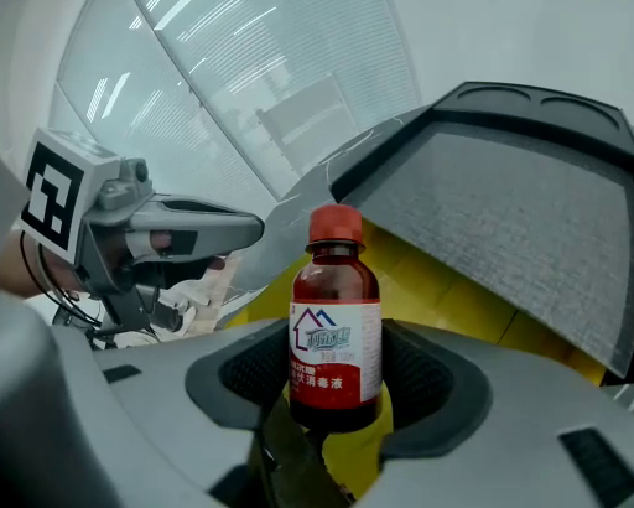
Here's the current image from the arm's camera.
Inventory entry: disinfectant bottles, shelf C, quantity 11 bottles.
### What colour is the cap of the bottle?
Red

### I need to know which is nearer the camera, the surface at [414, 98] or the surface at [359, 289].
surface at [359, 289]

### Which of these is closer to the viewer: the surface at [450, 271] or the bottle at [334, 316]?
bottle at [334, 316]

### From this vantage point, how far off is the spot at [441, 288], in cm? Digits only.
12.1

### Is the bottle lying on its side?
No, it's standing upright.

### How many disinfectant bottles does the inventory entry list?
11 bottles

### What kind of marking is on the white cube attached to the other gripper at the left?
A black and white square marker

